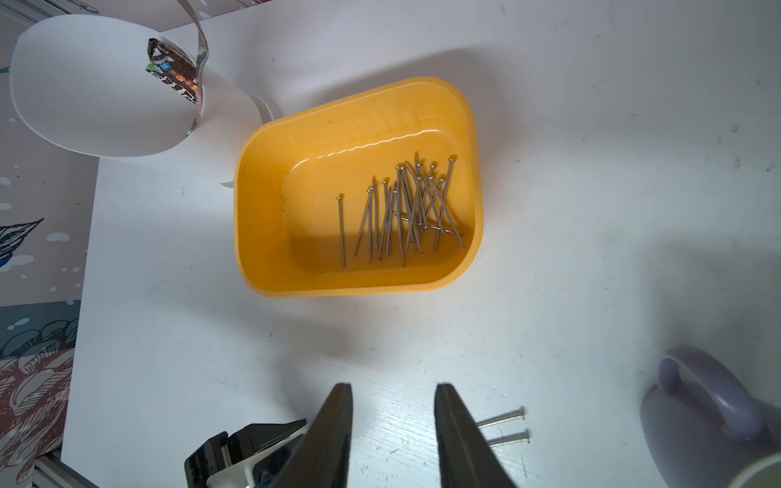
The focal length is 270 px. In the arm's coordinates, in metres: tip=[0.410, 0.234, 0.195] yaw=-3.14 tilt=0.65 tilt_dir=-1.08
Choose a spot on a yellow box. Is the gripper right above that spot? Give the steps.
Yellow box: at (313, 156)
Where the gripper would land: (456, 317)
Error right in the image ≈ -0.163 m
Error up in the image ≈ 0.166 m
Image right, in the arm's axes = (cos(yaw), sin(yaw)) = (cos(-3.14), sin(-3.14)) = (-1.000, -0.002)
Image up, in the arm's axes = (-sin(yaw), cos(yaw)) = (0.002, -1.000)
Move = error right · image right + error up · image up = -0.163 · (-1.000, -0.002) + 0.166 · (0.002, -1.000) = (0.163, -0.166) m
Goal = tip + move = (0.410, 0.234) + (0.163, -0.166) = (0.573, 0.068) m
Length of the move = √(0.163² + (-0.166)²) = 0.233 m
Lined up (within 0.02 m)? 0.233 ≥ 0.02, so no
